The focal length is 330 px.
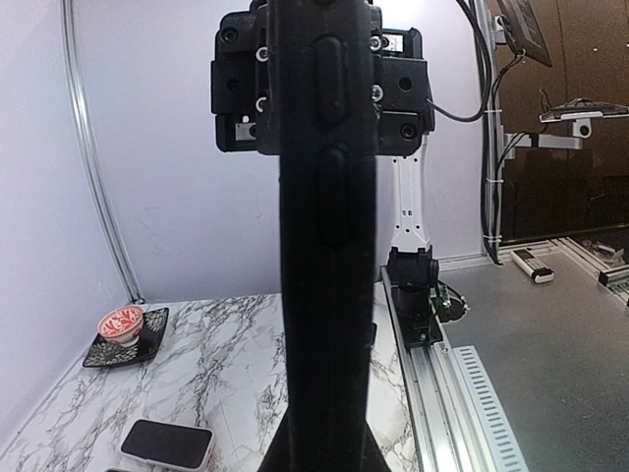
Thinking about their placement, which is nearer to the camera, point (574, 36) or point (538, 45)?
point (538, 45)

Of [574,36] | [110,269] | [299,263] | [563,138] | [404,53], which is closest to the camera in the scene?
[299,263]

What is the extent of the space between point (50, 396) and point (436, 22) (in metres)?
1.156

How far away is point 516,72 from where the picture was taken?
595 millimetres

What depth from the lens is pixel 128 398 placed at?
48.7 centimetres

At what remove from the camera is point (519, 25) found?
46.6cm

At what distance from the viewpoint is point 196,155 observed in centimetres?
74.9

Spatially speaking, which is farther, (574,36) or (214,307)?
(574,36)

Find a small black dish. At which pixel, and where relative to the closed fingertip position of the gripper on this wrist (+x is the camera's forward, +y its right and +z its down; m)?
(148, 344), offset (0.532, -0.370, 0.166)

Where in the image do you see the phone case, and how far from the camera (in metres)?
(167, 442), 0.385 metres

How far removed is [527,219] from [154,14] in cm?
275.7

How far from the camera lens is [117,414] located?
449 millimetres

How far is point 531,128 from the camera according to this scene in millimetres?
639

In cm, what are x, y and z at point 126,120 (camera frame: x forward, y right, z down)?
(71.8, -50.3, -31.6)

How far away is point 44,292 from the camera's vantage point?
0.567m

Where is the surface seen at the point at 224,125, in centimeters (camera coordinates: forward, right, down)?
(15.2, -4.7, -5.8)

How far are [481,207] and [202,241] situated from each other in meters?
0.716

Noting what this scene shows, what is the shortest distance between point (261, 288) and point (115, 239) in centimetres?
45.5

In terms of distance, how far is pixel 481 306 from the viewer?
60.0cm
